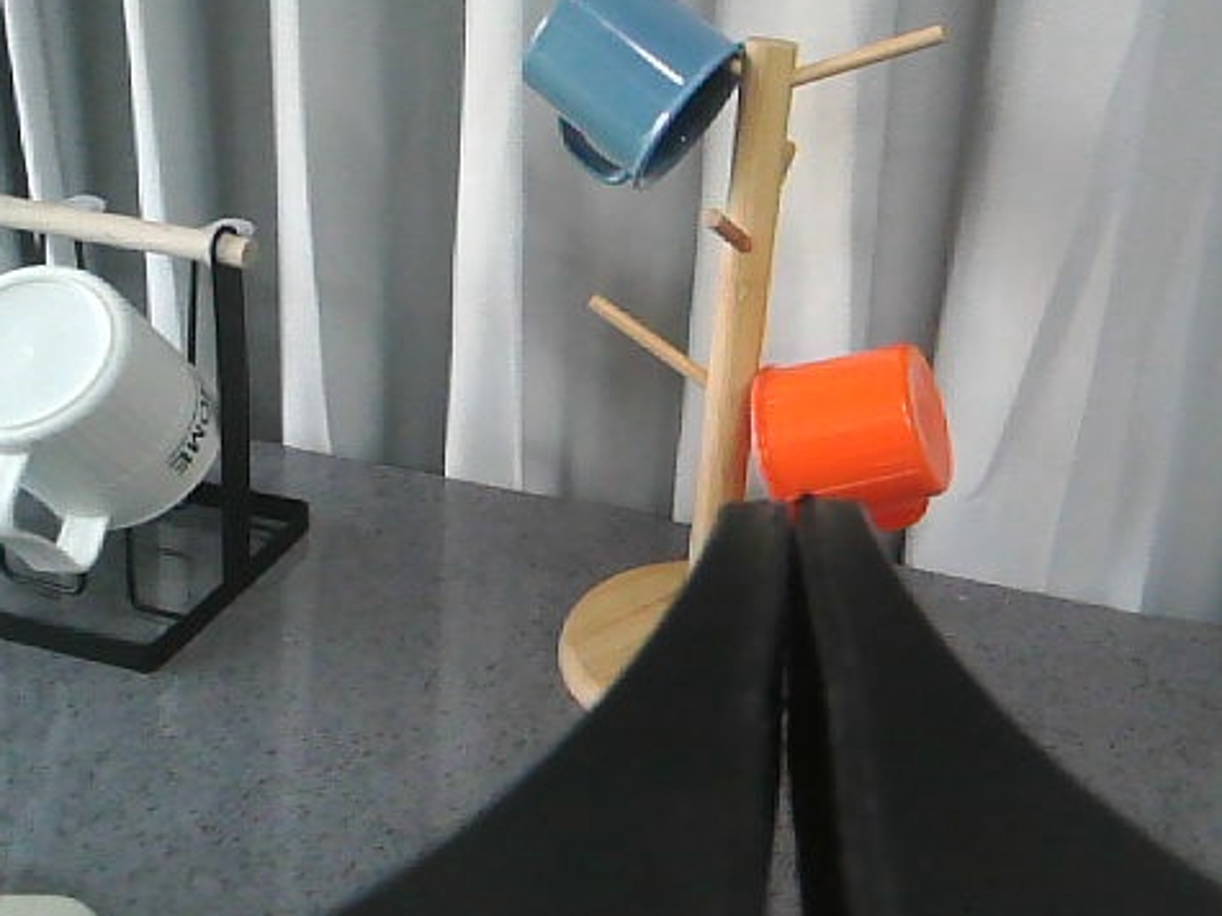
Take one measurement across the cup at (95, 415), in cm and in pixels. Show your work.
Physical size ≈ 11.8 cm
Opposite edges: (95, 279), (95, 557)
Apparent size = 557 − 279 = 278 px
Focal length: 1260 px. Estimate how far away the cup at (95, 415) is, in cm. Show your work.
Distance from the camera = focal length × physical size / apparent size = 1260 × 11.8 / 278 = 53.5 cm
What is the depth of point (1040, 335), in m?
0.635
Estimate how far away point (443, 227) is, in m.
0.720
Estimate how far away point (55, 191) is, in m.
0.713
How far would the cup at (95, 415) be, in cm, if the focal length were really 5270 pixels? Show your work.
Distance from the camera = focal length × physical size / apparent size = 5270 × 11.8 / 278 = 223.7 cm
